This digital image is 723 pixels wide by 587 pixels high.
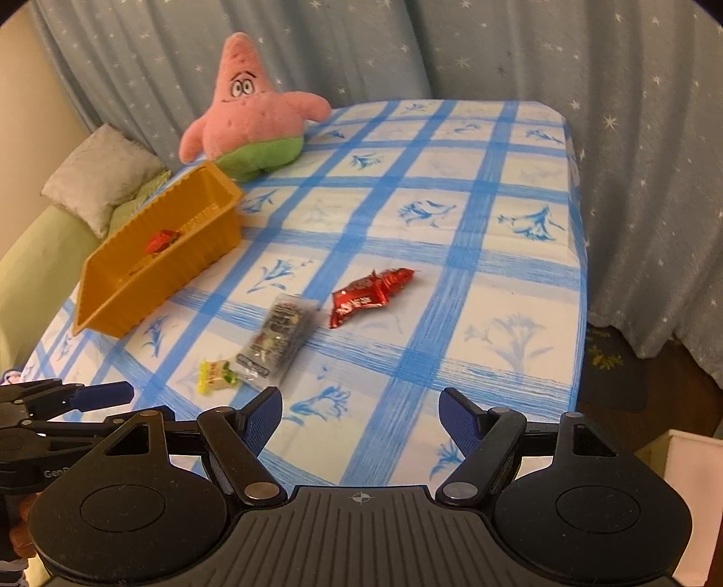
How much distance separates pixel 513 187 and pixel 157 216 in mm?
509

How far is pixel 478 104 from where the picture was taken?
0.507 m

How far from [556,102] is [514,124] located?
0.608ft

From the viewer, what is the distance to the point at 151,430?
7.1 cm

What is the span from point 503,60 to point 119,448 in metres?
0.748

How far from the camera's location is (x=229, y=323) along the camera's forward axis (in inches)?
12.59

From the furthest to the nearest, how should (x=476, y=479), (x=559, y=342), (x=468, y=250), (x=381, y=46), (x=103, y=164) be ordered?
1. (x=103, y=164)
2. (x=381, y=46)
3. (x=468, y=250)
4. (x=559, y=342)
5. (x=476, y=479)

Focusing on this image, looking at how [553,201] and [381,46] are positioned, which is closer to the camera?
[553,201]

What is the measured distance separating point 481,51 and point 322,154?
400 mm

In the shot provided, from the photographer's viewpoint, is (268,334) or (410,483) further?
(268,334)

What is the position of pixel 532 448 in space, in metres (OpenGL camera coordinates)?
(0.047, -0.037, -0.079)

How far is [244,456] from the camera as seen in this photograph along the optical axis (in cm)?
6.9

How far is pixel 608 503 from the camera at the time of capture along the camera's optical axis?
0.044 m

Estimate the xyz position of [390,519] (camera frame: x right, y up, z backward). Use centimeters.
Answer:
(0.5, -3.5, -5.0)

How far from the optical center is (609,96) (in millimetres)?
422

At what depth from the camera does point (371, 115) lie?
0.574 m

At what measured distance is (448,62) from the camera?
547mm

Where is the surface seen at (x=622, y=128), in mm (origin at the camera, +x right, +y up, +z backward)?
(538, 380, -458)

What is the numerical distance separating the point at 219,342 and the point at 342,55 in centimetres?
71.5

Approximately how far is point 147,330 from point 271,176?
301 mm

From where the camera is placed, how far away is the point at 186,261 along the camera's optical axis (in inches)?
14.12

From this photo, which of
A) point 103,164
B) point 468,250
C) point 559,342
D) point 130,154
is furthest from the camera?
point 130,154
